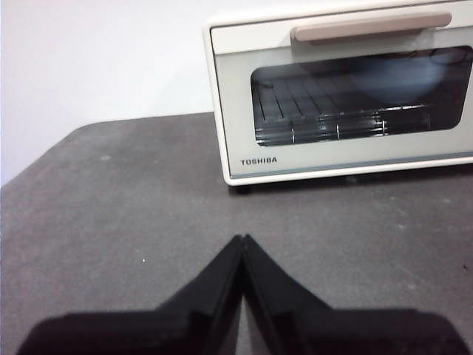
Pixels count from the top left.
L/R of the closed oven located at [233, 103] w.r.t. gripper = left
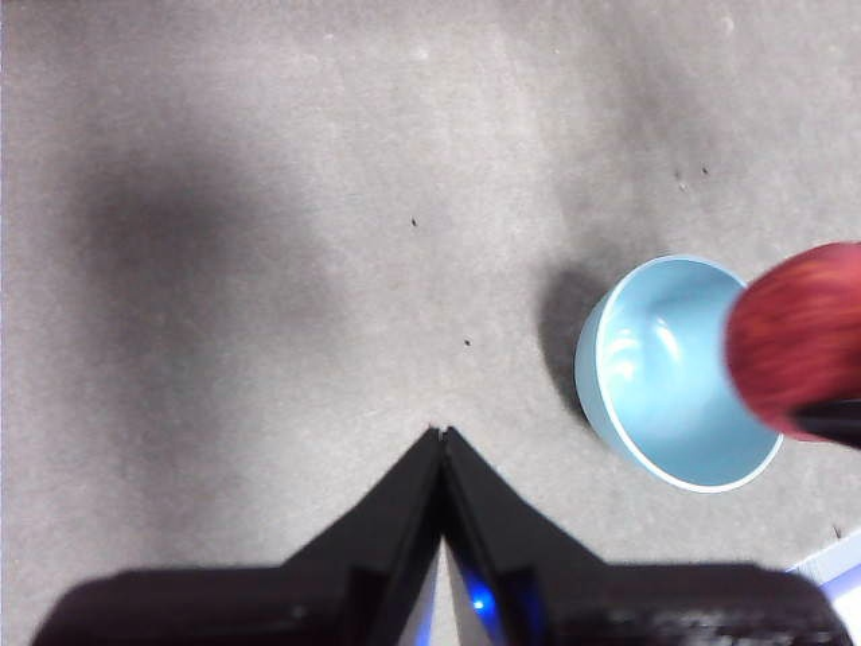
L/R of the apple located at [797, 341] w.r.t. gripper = right
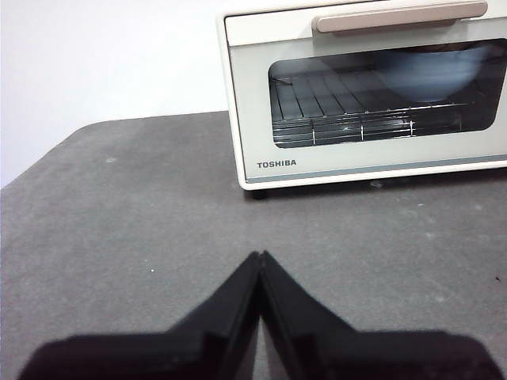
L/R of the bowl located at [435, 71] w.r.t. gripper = right
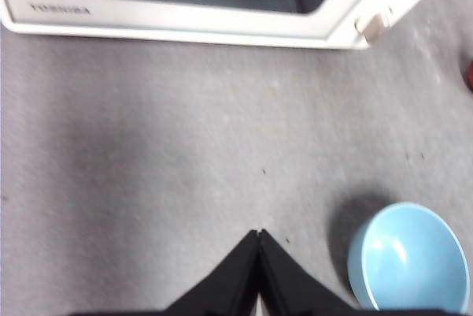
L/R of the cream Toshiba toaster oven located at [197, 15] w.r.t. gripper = left
